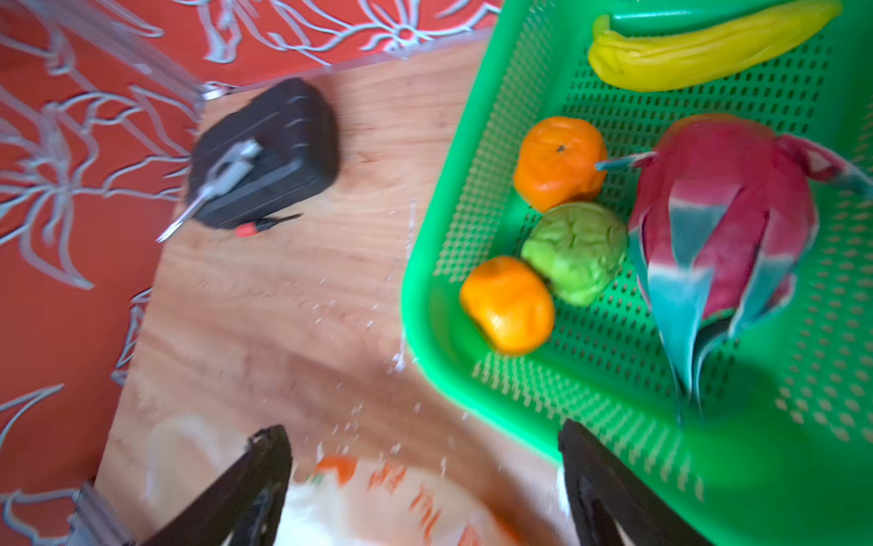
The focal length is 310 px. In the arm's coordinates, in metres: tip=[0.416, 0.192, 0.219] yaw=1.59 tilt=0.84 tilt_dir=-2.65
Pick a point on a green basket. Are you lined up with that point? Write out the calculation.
Green basket: pixel (765, 471)
Going straight down, the gripper lands at: (507, 392)
Error right in the image ≈ 0.125 m
Error up in the image ≈ -0.033 m
Image right, in the arm's axes = (cos(yaw), sin(yaw)) = (cos(1.59), sin(1.59)) = (-0.019, 1.000)
Image up, in the arm's axes = (-sin(yaw), cos(yaw)) = (-1.000, -0.019)
Move = error right × image right + error up × image up = 0.125 × (-0.019, 1.000) + (-0.033) × (-1.000, -0.019) = (0.031, 0.126) m
Target = tip + move = (0.416, 0.192) + (0.031, 0.126) = (0.447, 0.318) m
Length of the move = √(0.031² + 0.126²) = 0.130 m
Lined up (within 0.02 m)? 0.130 ≥ 0.02, so no
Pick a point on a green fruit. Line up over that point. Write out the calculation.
Green fruit: pixel (574, 249)
Going straight down, the gripper lands at: (507, 392)
Error right in the image ≈ 0.050 m
Error up in the image ≈ 0.087 m
Image right, in the arm's axes = (cos(yaw), sin(yaw)) = (cos(1.59), sin(1.59)) = (-0.019, 1.000)
Image up, in the arm's axes = (-sin(yaw), cos(yaw)) = (-1.000, -0.019)
Move = error right × image right + error up × image up = 0.050 × (-0.019, 1.000) + 0.087 × (-1.000, -0.019) = (-0.088, 0.048) m
Target = tip + move = (0.416, 0.192) + (-0.088, 0.048) = (0.328, 0.240) m
Length of the move = √((-0.088)² + 0.048²) = 0.100 m
Lined up already (within 0.02 m)? 0.100 ≥ 0.02, so no
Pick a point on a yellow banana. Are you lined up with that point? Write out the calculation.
Yellow banana: pixel (662, 63)
Going straight down, the gripper lands at: (507, 392)
Error right in the image ≈ 0.128 m
Error up in the image ≈ 0.229 m
Image right, in the arm's axes = (cos(yaw), sin(yaw)) = (cos(1.59), sin(1.59)) = (-0.019, 1.000)
Image up, in the arm's axes = (-sin(yaw), cos(yaw)) = (-1.000, -0.019)
Move = error right × image right + error up × image up = 0.128 × (-0.019, 1.000) + 0.229 × (-1.000, -0.019) = (-0.231, 0.124) m
Target = tip + move = (0.416, 0.192) + (-0.231, 0.124) = (0.185, 0.316) m
Length of the move = √((-0.231)² + 0.124²) = 0.262 m
Lined up (within 0.02 m)? 0.262 ≥ 0.02, so no
